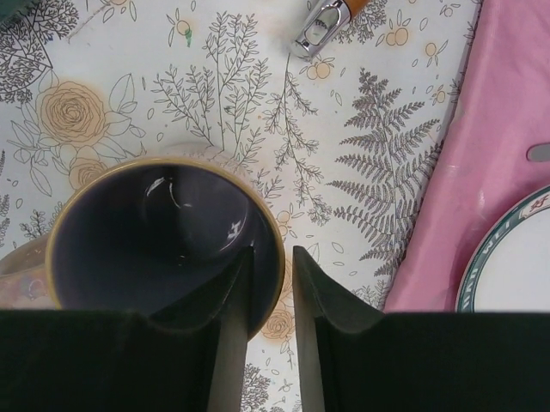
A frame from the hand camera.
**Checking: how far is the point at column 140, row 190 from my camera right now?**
20.7 cm.

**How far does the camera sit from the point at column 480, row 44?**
Close to 23.0 cm.

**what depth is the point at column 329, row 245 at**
It's about 25.8 cm away.

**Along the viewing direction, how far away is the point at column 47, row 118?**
It's 21.0 cm away.

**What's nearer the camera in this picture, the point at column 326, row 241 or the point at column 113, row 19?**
The point at column 113, row 19 is closer.

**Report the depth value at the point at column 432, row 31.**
That's 23.2 cm.

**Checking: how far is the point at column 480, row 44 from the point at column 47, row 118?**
About 29.1 cm.

